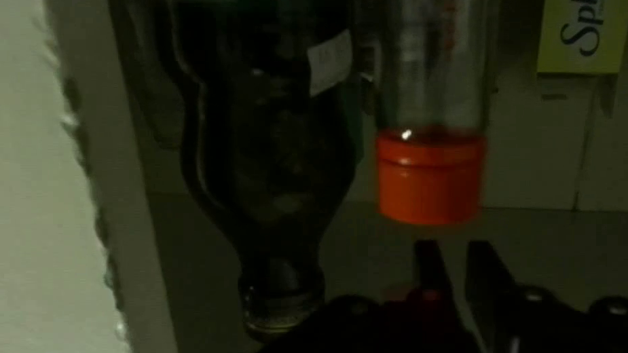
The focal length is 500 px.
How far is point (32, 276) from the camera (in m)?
0.130
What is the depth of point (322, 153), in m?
0.170
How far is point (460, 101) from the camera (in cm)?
13.3
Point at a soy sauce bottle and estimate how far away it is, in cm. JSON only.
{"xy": [259, 47], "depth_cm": 14.9}
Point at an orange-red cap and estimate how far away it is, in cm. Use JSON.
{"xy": [430, 173], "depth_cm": 13.3}
